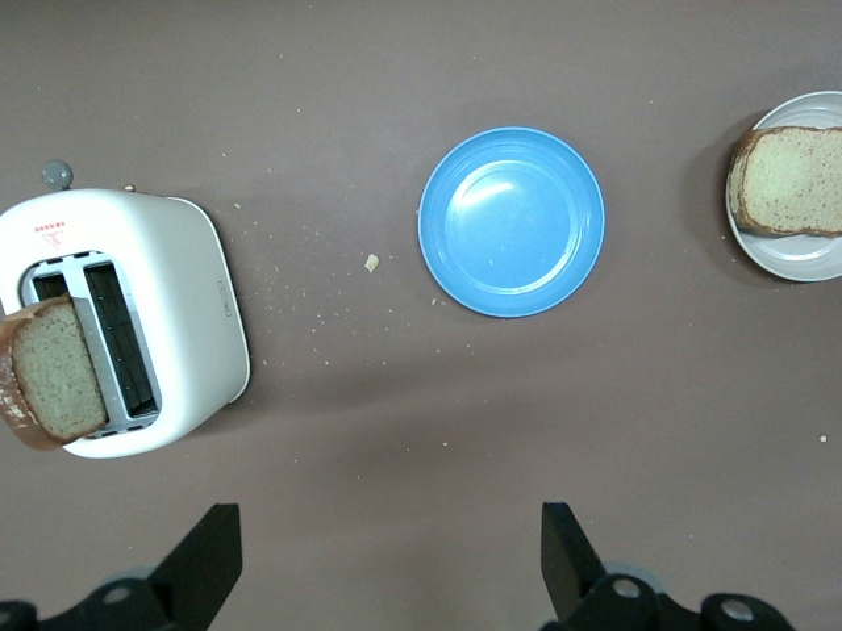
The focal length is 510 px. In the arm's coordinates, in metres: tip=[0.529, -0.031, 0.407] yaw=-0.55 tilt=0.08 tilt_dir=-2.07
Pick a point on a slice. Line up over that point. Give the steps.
Slice: at (50, 397)
Where the gripper would land: (414, 313)
Error right in the image ≈ -0.261 m
Error up in the image ≈ -0.023 m
Image right, in the arm's axes = (cos(yaw), sin(yaw)) = (cos(-0.55), sin(-0.55)) = (0.853, -0.523)
Image up, in the arm's axes = (-sin(yaw), cos(yaw)) = (0.523, 0.853)
Move = error right * image right + error up * image up = -0.261 * (0.853, -0.523) + (-0.023) * (0.523, 0.853) = (-0.235, 0.117) m
Goal = tip + move = (0.529, -0.031) + (-0.235, 0.117) = (0.294, 0.086) m
Distance to move = sqrt((-0.235)^2 + 0.117^2) = 0.263 m
Lined up before the move (within 0.02 m)? 0.263 >= 0.02, so no
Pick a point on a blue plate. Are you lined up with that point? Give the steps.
Blue plate: at (513, 210)
Where the gripper would land: (414, 313)
Error right in the image ≈ 0.110 m
Error up in the image ≈ 0.111 m
Image right, in the arm's axes = (cos(yaw), sin(yaw)) = (cos(-0.55), sin(-0.55)) = (0.853, -0.523)
Image up, in the arm's axes = (-sin(yaw), cos(yaw)) = (0.523, 0.853)
Move = error right * image right + error up * image up = 0.110 * (0.853, -0.523) + 0.111 * (0.523, 0.853) = (0.152, 0.037) m
Goal = tip + move = (0.529, -0.031) + (0.152, 0.037) = (0.681, 0.006) m
Distance to move = sqrt(0.152^2 + 0.037^2) = 0.156 m
Lined up (within 0.02 m)? 0.156 >= 0.02, so no
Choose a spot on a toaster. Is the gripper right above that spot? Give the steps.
Toaster: at (136, 257)
Where the gripper would land: (414, 313)
Error right in the image ≈ -0.215 m
Error up in the image ≈ 0.076 m
Image right, in the arm's axes = (cos(yaw), sin(yaw)) = (cos(-0.55), sin(-0.55)) = (0.853, -0.523)
Image up, in the arm's axes = (-sin(yaw), cos(yaw)) = (0.523, 0.853)
Move = error right * image right + error up * image up = -0.215 * (0.853, -0.523) + 0.076 * (0.523, 0.853) = (-0.144, 0.177) m
Goal = tip + move = (0.529, -0.031) + (-0.144, 0.177) = (0.385, 0.146) m
Distance to move = sqrt((-0.144)^2 + 0.177^2) = 0.228 m
Lined up (within 0.02 m)? 0.228 >= 0.02, so no
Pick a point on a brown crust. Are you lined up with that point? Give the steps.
Brown crust: at (16, 413)
Where the gripper would land: (414, 313)
Error right in the image ≈ -0.267 m
Error up in the image ≈ -0.025 m
Image right, in the arm's axes = (cos(yaw), sin(yaw)) = (cos(-0.55), sin(-0.55)) = (0.853, -0.523)
Image up, in the arm's axes = (-sin(yaw), cos(yaw)) = (0.523, 0.853)
Move = error right * image right + error up * image up = -0.267 * (0.853, -0.523) + (-0.025) * (0.523, 0.853) = (-0.241, 0.118) m
Goal = tip + move = (0.529, -0.031) + (-0.241, 0.118) = (0.288, 0.087) m
Distance to move = sqrt((-0.241)^2 + 0.118^2) = 0.268 m
Lined up (within 0.02 m)? 0.268 >= 0.02, so no
